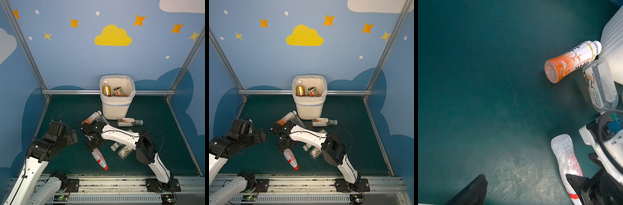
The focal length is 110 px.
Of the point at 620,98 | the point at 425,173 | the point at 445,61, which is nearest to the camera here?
the point at 425,173

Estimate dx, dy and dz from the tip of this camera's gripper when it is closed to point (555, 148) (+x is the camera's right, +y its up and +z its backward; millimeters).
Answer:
(68, -47, -173)

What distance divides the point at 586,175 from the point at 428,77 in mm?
471

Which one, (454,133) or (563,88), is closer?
(454,133)

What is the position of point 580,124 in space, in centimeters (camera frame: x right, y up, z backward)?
(18.5, -6.5, -32.2)

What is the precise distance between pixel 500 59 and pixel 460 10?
0.14m

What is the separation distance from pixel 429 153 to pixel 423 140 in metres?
0.03

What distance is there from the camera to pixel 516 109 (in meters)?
0.31

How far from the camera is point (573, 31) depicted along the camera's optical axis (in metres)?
0.37

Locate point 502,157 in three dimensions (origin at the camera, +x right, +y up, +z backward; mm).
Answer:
(-42, -128, -290)

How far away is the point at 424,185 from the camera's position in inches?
10.67

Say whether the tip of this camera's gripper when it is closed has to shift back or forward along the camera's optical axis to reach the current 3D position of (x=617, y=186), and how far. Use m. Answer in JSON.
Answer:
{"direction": "back", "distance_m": 0.029}

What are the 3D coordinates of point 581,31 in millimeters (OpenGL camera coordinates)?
(207, 224, -372)

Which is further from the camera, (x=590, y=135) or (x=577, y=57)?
(x=577, y=57)

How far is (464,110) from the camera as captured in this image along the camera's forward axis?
0.986ft

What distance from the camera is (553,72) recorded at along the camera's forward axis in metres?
0.29

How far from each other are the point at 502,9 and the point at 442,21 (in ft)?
0.48

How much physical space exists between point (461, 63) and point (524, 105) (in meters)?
0.18

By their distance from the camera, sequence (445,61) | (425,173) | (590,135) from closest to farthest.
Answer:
(590,135), (425,173), (445,61)

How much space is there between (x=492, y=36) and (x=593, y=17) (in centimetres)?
35.6

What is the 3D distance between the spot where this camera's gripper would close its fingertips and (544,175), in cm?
24.4

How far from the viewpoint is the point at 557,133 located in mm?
312

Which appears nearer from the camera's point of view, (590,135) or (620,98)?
(590,135)

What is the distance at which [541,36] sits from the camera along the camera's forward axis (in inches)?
13.87

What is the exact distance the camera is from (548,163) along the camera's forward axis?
0.30 m

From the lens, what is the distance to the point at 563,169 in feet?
0.82

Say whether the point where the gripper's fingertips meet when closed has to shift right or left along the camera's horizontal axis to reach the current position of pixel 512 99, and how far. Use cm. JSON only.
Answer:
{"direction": "left", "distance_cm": 3.6}
